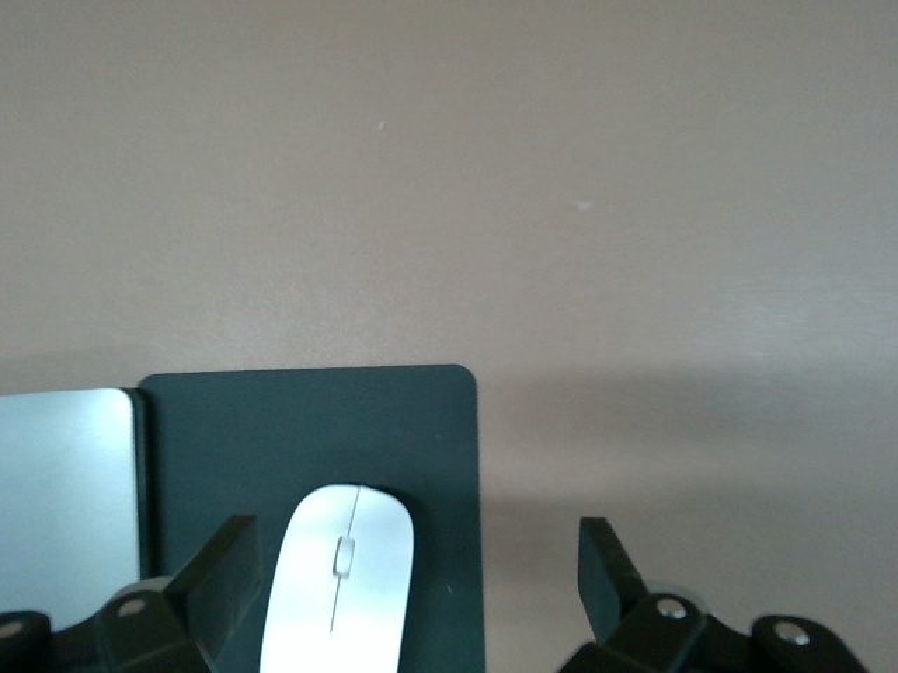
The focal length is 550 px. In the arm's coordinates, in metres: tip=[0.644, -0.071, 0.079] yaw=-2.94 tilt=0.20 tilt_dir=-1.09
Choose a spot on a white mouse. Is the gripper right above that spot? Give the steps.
White mouse: pixel (341, 578)
Going straight down, the gripper lands at: (441, 499)
Error right in the image ≈ -0.042 m
Error up in the image ≈ -0.030 m
Image right, in the arm's axes = (cos(yaw), sin(yaw)) = (cos(-2.94), sin(-2.94)) = (-0.980, -0.200)
Image up, in the arm's axes = (-sin(yaw), cos(yaw)) = (0.200, -0.980)
Move = error right × image right + error up × image up = -0.042 × (-0.980, -0.200) + (-0.030) × (0.200, -0.980) = (0.035, 0.038) m
Goal = tip + move = (0.644, -0.071) + (0.035, 0.038) = (0.679, -0.033) m
Distance to move = √(0.035² + 0.038²) = 0.052 m
Lined up (within 0.02 m)? 0.052 ≥ 0.02, so no
